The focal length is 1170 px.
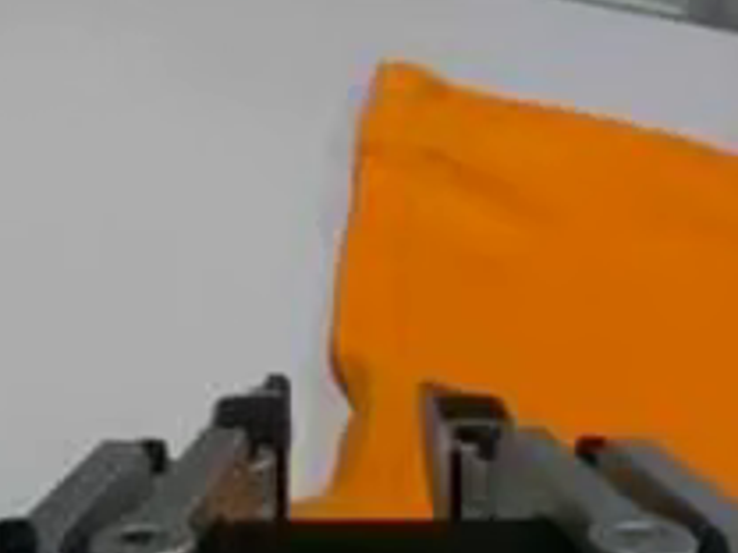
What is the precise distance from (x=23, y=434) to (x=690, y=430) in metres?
0.175

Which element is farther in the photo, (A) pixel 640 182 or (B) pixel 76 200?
(A) pixel 640 182

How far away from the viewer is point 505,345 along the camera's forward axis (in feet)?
1.108

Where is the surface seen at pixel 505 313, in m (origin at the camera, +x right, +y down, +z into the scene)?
(0.040, 0.010, 0.351)

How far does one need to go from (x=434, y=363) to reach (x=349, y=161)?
113mm

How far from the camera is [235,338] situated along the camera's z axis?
31.9cm

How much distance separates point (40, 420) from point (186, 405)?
0.118 feet

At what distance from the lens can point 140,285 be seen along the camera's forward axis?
32.8cm

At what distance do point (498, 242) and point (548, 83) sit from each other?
0.152 meters

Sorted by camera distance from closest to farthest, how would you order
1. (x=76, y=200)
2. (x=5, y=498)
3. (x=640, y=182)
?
(x=5, y=498)
(x=76, y=200)
(x=640, y=182)

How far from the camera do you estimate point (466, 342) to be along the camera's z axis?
33.4cm

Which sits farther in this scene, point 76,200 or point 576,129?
point 576,129

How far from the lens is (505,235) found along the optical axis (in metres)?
0.387

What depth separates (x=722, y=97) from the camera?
537 millimetres

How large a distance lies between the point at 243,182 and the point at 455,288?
8.2cm

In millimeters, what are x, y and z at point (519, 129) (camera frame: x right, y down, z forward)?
(57, -57, 448)

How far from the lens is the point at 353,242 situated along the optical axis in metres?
0.358

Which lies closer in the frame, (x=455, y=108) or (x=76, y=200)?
(x=76, y=200)

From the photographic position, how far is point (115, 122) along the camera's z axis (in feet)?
1.306

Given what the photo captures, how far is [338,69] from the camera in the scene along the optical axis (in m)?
0.474

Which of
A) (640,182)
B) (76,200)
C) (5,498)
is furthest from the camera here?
(640,182)

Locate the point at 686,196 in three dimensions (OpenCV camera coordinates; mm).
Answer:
(115, -30, 433)
